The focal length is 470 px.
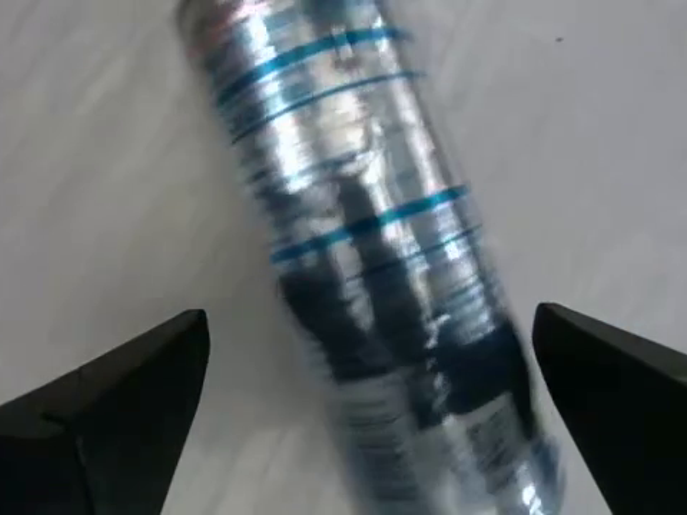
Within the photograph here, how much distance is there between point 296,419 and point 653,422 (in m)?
0.09

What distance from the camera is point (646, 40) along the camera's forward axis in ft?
0.54

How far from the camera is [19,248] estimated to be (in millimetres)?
123

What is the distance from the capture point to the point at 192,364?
93 mm

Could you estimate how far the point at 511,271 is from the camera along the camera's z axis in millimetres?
152

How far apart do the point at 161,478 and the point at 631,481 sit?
0.08 metres

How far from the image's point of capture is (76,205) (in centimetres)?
12.6

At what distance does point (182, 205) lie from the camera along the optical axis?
0.433 ft

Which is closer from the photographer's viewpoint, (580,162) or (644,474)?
(644,474)

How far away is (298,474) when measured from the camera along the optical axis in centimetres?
13.7

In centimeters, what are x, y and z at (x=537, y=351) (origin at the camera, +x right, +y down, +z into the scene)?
(4.4, 2.1, 10.8)

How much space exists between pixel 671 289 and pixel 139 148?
7.12 inches

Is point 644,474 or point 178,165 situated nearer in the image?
point 644,474

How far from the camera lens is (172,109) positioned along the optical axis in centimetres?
13.2

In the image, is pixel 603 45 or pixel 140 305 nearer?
pixel 140 305

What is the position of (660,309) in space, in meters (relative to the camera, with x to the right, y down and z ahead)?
(0.109, 0.018, 0.163)

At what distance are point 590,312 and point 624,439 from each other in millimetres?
84

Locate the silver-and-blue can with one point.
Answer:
(367, 272)
